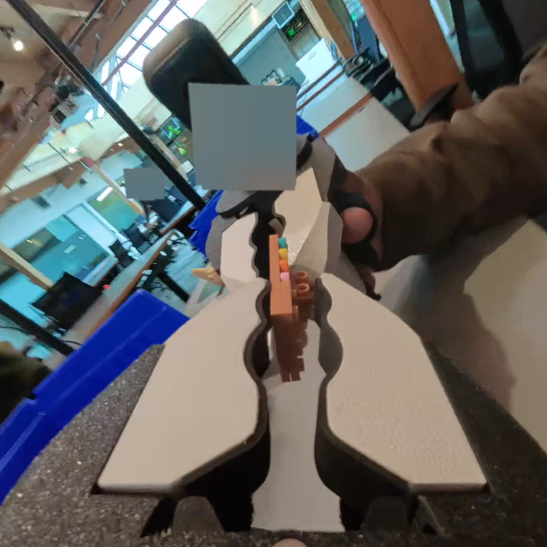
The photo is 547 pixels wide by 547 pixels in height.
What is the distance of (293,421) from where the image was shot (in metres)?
0.302

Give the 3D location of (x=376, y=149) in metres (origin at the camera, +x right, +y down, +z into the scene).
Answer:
(0.252, -0.292, 0.925)

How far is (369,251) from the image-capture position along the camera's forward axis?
0.221m

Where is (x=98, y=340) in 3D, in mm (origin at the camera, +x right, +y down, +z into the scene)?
(-166, 66, 361)

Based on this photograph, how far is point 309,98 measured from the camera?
189.45 inches

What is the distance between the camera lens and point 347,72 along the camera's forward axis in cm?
461.1

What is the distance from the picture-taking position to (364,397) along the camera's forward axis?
0.076 m

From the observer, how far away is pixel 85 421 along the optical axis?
7.4 cm

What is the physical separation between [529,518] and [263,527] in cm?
23.6

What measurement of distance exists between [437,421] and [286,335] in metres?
0.063

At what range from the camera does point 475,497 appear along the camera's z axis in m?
0.056

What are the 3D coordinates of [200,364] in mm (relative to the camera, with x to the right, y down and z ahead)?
(-17, 22, 88)

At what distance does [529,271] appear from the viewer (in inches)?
9.99

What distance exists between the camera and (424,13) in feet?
4.589
